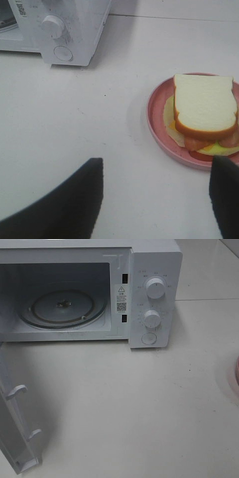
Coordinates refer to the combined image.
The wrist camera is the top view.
[request] Before grasping the small cream-bread sandwich at 205,107, does the gripper need to go left? Yes or no?
[reply] no
[request] How far forward of the tool tip is the small cream-bread sandwich at 205,107, along the tool axis in millimeters?
[reply] 275 mm
